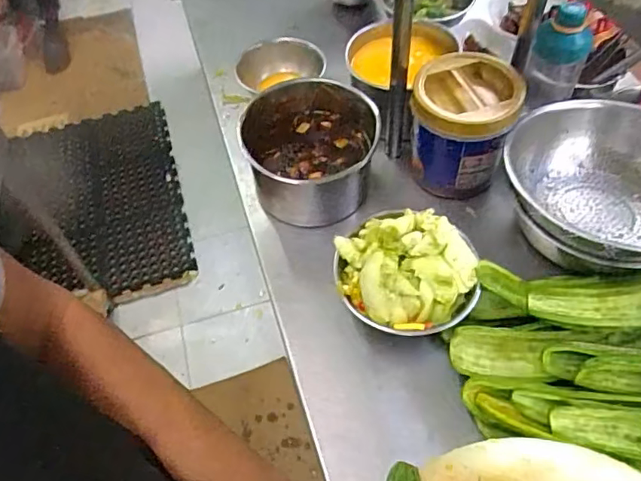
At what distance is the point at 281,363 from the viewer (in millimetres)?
1652

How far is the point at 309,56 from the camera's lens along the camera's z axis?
973 millimetres

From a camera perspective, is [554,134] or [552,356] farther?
[554,134]

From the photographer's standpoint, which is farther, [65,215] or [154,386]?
[65,215]

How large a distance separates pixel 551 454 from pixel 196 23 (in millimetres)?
1326

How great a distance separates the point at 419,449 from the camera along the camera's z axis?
61.5 cm

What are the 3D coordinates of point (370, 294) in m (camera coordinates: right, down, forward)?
(0.058, 0.062, 0.637)

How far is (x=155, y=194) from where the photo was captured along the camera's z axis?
7.154ft

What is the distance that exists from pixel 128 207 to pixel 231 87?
1.357 metres

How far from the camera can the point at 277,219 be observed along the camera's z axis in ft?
2.660

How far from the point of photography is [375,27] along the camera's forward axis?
0.888 metres

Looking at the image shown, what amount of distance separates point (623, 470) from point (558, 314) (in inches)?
6.23

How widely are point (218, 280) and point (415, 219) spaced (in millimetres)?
1298

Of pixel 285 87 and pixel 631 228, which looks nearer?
pixel 631 228

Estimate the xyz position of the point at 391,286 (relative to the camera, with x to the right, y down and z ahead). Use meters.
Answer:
(0.080, 0.051, 0.623)

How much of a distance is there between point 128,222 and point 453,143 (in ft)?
5.371

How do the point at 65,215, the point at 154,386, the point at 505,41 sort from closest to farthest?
the point at 154,386 → the point at 505,41 → the point at 65,215

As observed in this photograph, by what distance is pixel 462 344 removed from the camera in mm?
621

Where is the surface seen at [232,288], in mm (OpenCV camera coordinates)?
(-304, 162, 1845)

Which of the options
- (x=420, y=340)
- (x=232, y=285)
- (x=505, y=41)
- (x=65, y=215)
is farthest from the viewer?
(x=65, y=215)

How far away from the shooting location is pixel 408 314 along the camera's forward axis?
2.058ft

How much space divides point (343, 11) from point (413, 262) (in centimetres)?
74.2

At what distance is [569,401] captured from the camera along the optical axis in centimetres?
57.7
